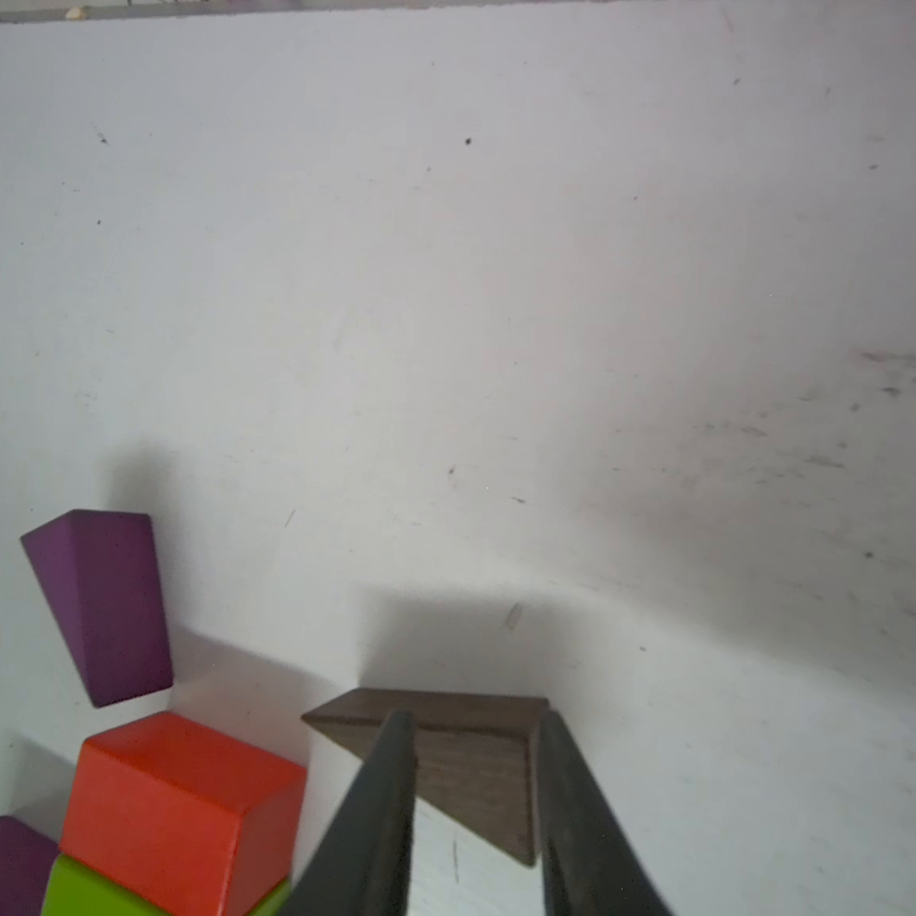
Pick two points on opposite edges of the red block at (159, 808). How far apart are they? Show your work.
Actual size ≈ 6.5 cm
Edges: (76, 775), (291, 861)
Size in pixels = √((291 − 76)² + (861 − 775)²) = 232 px
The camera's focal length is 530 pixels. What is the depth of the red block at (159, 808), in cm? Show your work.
Distance = focal length × actual size / size in pixels = 530 × 6.5 / 232 = 14.8 cm
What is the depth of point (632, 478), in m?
0.147
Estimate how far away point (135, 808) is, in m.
0.143
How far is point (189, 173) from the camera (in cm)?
22.2
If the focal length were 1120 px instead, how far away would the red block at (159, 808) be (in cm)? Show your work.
Distance = focal length × actual size / size in pixels = 1120 × 6.5 / 232 = 31.4 cm
